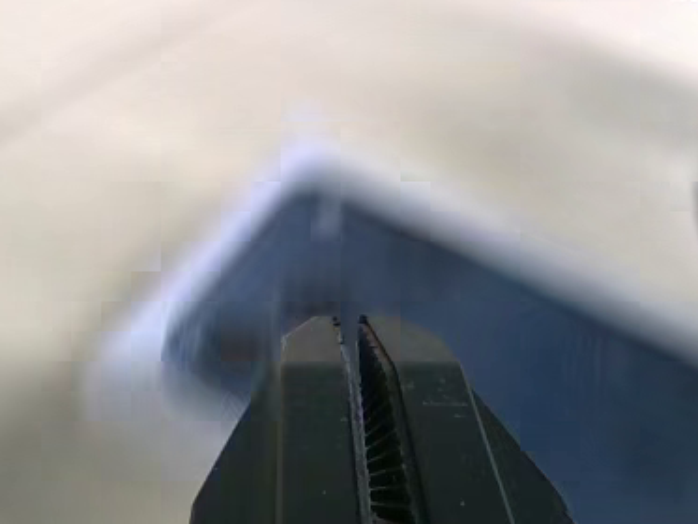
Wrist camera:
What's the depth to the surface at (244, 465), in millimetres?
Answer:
66 millimetres
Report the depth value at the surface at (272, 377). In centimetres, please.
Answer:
7.7 centimetres
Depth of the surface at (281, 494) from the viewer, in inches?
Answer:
2.4 inches
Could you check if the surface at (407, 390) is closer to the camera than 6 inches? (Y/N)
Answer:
Y
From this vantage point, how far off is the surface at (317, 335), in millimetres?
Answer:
85 millimetres
